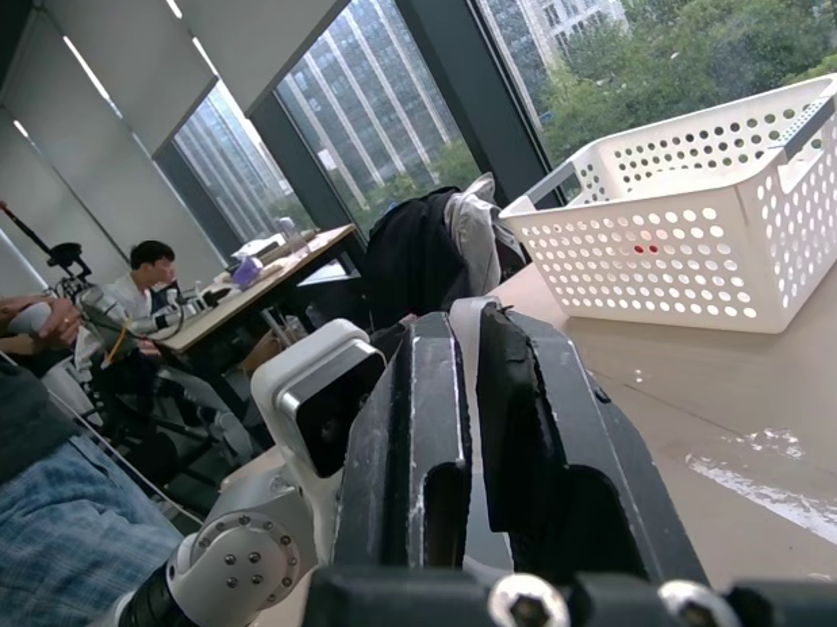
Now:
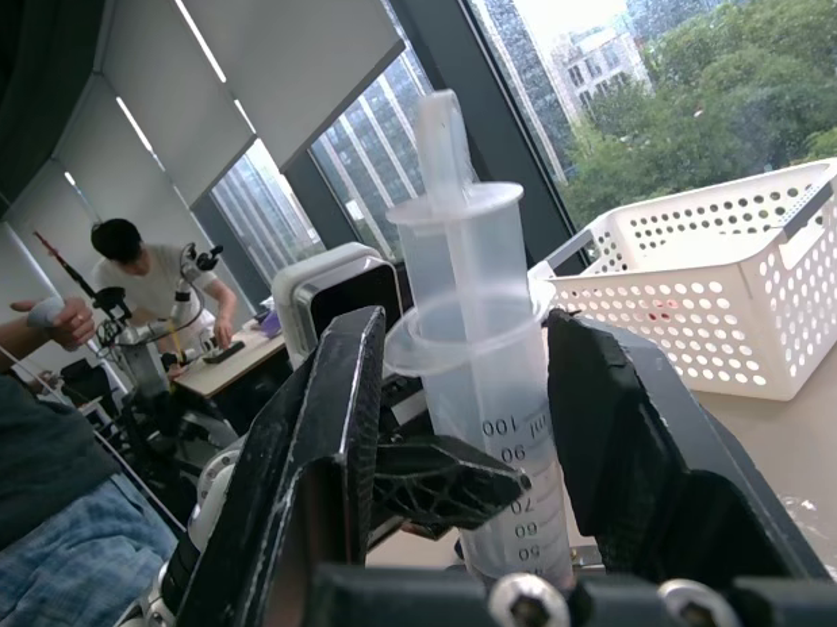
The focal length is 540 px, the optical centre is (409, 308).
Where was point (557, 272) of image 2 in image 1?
[538, 206]
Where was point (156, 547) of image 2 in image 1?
[123, 509]
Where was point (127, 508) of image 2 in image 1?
[90, 471]
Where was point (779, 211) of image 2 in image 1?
[773, 135]
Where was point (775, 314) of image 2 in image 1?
[770, 241]
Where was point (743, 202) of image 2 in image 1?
[734, 126]
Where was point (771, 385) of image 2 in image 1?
[762, 318]
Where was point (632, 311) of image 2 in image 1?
[617, 244]
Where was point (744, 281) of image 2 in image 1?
[740, 206]
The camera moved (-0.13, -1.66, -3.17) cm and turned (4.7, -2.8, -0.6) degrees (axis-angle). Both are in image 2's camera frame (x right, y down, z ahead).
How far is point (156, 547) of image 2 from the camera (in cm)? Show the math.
Same point in image 1: (123, 509)
Lens distortion: small
Corrected for the turn = (123, 509) rotated by (-4.7, 2.8, 0.6) degrees = (145, 552)
Shift in x = 145 - 156 = -11 px
Pixels from centre = 145 - 409 = -264 px
Depth = (focal length * move right - pixels from centre * move ahead) / shift = (540 * (-0.13) - (-264) * (-3.17)) / (-11) = (-70.2 - 836.88) / (-11) = -907.08 / (-11) = 82.5 cm
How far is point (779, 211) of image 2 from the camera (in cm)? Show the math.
Same point in image 1: (773, 135)
Lens distortion: small
Corrected for the turn = (773, 135) rotated by (-4.7, 2.8, 0.6) degrees = (805, 182)
Shift in y = 182 - 211 = -29 px
Pixels from centre = 182 - 308 = -126 px
Depth = (focal length * move down - pixels from centre * move ahead) / shift = (540 * (-1.66) - (-126) * (-3.17)) / (-29) = (-896.4 - 399.42) / (-29) = -1295.82 / (-29) = 44.7 cm
